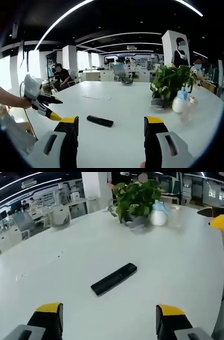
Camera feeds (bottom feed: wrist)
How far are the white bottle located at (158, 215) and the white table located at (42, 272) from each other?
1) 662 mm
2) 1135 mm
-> 1
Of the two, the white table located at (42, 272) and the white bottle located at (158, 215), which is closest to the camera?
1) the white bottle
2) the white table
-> 2
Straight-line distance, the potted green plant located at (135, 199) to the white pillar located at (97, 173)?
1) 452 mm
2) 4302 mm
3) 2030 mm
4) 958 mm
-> 3
